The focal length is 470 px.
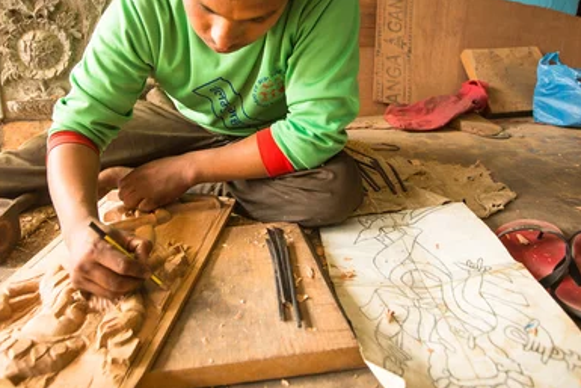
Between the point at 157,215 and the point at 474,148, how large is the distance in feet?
6.32

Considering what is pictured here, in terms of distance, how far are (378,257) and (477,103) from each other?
196 centimetres

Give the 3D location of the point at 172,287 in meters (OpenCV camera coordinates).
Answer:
(-0.32, 0.25, 1.25)

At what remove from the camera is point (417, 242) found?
168cm

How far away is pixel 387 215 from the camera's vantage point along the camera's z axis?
6.02 ft

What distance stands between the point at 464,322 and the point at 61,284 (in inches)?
41.9

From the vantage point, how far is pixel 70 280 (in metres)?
1.17

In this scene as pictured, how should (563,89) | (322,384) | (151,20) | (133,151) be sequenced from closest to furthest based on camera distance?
(322,384) → (151,20) → (133,151) → (563,89)

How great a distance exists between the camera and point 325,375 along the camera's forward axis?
1.18 metres

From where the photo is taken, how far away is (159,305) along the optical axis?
3.85 feet

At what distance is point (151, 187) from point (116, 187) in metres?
0.25

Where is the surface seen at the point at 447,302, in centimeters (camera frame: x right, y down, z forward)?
(44, 30, 140)

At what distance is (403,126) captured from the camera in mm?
3025

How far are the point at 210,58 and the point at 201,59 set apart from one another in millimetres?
30

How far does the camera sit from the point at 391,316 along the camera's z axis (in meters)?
1.33

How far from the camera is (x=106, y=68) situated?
1361 mm

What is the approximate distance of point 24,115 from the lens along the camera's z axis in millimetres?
2818

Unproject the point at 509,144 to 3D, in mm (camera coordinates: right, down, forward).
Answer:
(1258, -297, 2810)

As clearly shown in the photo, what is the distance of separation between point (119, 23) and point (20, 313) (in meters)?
0.86

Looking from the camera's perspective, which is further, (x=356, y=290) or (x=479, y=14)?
(x=479, y=14)

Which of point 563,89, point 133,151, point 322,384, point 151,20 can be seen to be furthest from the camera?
point 563,89

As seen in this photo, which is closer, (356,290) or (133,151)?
(356,290)
